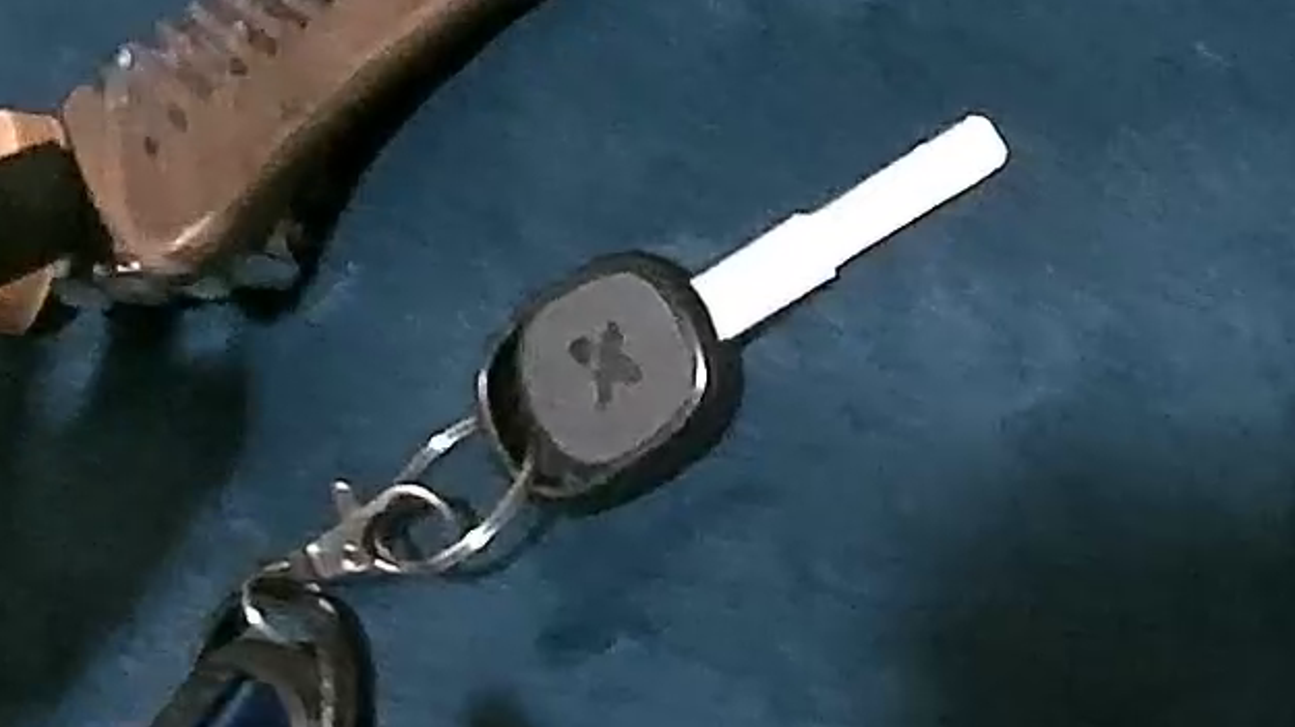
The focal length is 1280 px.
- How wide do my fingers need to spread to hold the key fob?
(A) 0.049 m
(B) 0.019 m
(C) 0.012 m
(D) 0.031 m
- (D) 0.031 m
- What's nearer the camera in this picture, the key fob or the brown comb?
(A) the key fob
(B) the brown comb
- (A) the key fob
